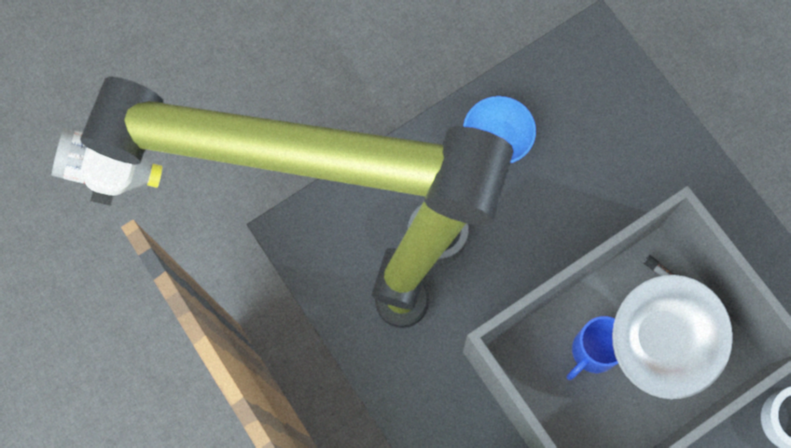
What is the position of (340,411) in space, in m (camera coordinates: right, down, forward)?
(-0.119, 0.407, 2.245)

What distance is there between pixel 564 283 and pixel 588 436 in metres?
0.254

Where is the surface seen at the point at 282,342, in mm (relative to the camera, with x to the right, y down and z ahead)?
(-251, 262, 2288)

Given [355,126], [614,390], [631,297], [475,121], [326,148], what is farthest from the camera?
[355,126]

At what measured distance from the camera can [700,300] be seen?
1.553 m

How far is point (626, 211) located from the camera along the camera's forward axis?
1708 mm

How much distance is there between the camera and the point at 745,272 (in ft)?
4.934

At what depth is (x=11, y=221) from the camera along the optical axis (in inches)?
93.57

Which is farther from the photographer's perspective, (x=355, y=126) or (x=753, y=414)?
(x=355, y=126)

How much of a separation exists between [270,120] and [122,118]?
0.161 metres

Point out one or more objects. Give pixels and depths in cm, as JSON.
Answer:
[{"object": "bowl", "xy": [505, 122], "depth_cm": 175.0}]

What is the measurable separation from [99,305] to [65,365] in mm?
149

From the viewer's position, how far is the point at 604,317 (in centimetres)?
157.1

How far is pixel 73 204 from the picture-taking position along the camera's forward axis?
7.820 feet

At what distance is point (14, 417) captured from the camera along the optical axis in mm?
2259

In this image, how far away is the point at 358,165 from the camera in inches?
38.23

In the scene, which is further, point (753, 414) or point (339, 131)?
point (753, 414)

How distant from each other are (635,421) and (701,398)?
0.367ft
